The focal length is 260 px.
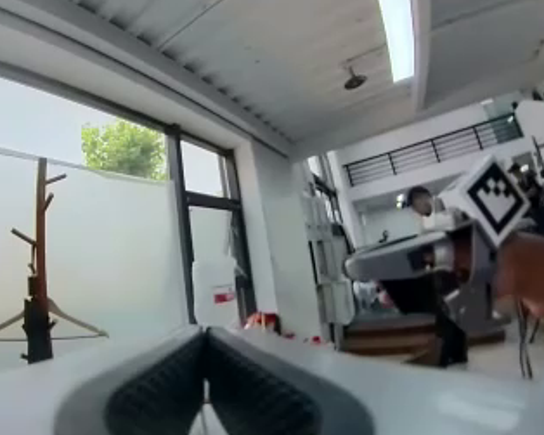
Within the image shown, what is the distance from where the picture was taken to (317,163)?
7.134 meters

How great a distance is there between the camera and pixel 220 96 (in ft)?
7.662

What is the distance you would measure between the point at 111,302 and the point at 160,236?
647mm

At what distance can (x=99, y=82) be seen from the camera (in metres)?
1.371

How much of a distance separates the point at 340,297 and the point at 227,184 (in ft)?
5.644

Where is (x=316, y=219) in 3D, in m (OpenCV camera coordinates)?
(0.489, 0.021, 2.979)

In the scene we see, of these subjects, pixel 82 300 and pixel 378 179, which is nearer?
pixel 82 300

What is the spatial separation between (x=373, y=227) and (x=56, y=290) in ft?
25.833

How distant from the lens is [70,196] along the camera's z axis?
127.7cm

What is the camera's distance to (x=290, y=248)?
269.6 cm

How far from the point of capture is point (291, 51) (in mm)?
2027

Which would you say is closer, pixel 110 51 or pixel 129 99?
pixel 110 51

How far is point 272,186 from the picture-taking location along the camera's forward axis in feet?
10.693

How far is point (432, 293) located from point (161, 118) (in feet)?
7.571

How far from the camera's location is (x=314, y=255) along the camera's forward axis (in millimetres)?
2640

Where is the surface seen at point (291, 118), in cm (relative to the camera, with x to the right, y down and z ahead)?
(29.0, -125.8, 329.0)

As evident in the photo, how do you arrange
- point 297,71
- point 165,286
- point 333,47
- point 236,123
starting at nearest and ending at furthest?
1. point 165,286
2. point 333,47
3. point 297,71
4. point 236,123

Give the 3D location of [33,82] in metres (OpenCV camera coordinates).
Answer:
(-1.439, -0.858, 1.057)

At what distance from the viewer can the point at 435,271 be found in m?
0.264

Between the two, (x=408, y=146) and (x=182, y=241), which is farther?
(x=408, y=146)

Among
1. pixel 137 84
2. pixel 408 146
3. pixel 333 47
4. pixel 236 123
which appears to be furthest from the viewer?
pixel 408 146

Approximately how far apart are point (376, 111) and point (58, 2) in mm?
3694

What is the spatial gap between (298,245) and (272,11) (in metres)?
2.034
